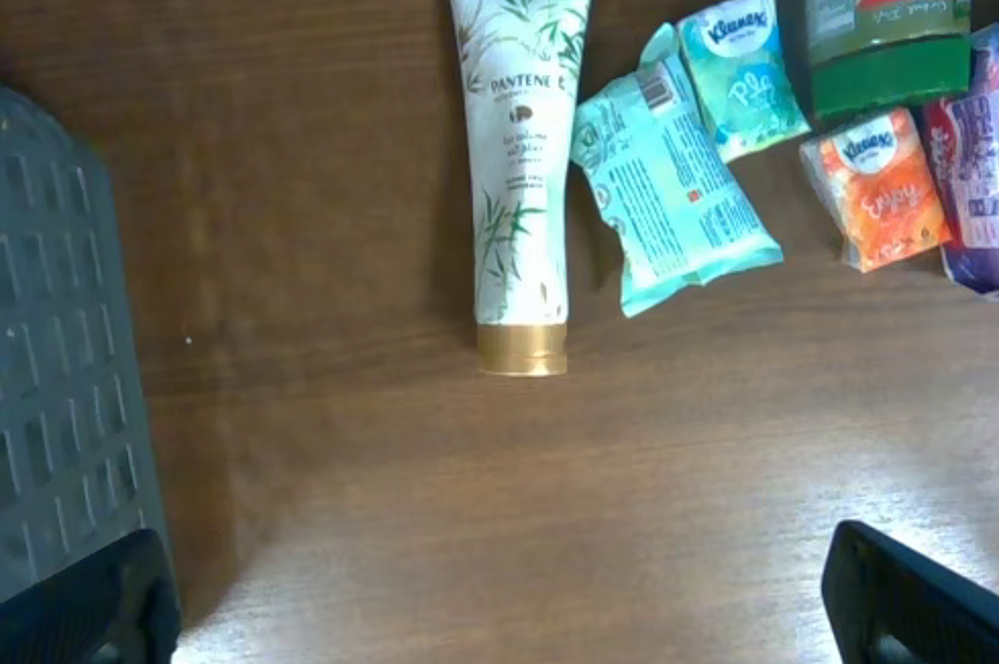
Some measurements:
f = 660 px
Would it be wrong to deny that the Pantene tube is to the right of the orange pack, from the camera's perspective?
No
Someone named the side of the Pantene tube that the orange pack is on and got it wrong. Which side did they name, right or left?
Left
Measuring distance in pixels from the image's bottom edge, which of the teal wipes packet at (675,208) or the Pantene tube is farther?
The Pantene tube
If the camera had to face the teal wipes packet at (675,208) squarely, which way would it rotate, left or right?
Right
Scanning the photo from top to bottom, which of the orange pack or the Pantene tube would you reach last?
The orange pack
